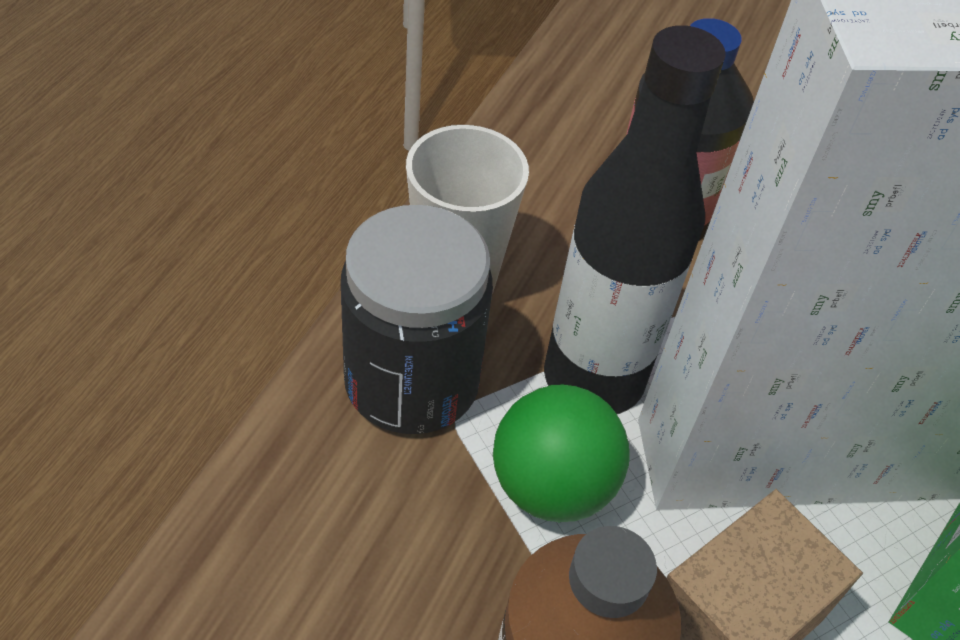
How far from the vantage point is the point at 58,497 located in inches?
61.16

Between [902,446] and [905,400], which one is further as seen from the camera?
[902,446]

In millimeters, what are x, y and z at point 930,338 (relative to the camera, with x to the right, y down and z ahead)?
(193, 8, 455)

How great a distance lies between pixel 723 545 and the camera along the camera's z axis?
0.487m

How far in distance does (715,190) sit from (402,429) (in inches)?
9.64

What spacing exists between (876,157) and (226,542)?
355mm

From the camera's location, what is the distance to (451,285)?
1.654 feet

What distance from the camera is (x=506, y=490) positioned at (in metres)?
0.528

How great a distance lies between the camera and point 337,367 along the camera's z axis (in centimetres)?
60.5

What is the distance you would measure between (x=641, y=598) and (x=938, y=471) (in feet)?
0.838

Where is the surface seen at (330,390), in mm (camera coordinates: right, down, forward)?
(-84, 39, 595)

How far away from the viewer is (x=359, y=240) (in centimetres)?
51.7

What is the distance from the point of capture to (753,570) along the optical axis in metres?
0.481

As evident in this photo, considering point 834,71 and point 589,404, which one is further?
point 589,404

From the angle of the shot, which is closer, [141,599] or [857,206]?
[857,206]

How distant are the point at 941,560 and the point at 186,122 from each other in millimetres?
1816

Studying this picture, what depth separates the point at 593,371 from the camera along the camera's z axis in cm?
56.4
